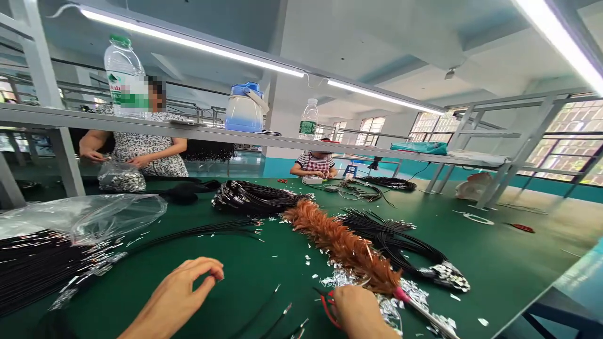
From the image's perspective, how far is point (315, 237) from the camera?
51.5 centimetres

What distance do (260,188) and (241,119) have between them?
536 millimetres

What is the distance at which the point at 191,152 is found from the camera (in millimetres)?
1756

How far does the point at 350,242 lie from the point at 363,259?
61mm

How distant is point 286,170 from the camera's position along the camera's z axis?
8.458ft

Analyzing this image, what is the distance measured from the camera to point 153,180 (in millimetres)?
1420

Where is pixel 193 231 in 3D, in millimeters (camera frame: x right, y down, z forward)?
(-369, 292, 522)

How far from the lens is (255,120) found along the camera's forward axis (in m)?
0.481

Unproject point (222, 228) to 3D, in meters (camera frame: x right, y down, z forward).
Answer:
(-0.281, 0.295, 0.550)

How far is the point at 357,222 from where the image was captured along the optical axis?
2.243 feet

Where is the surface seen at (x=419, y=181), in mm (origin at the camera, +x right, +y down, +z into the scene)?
(1455, 204, 1764)

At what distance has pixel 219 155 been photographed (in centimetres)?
185.9

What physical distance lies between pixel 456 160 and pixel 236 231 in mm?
1208

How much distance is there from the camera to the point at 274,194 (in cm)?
87.5

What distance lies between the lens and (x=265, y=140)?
448mm

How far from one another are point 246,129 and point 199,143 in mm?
1466
